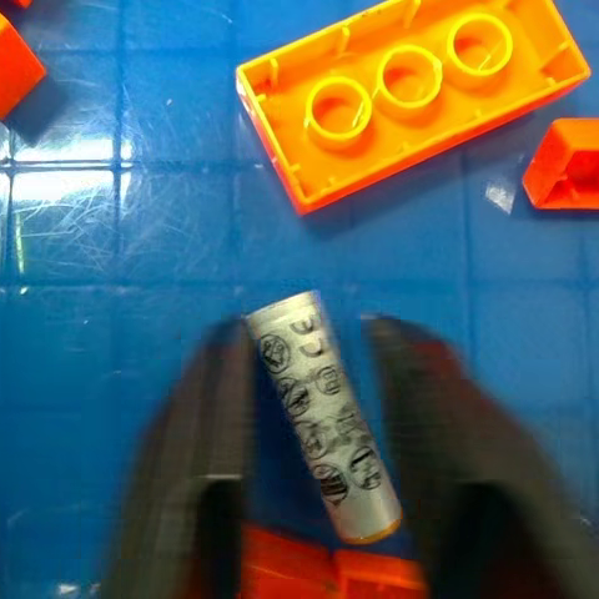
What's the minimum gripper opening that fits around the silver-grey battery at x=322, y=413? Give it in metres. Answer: 0.014 metres.
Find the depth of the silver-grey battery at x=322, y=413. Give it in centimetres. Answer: 9.9 centimetres.
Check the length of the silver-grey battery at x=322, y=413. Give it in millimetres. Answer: 51 millimetres.
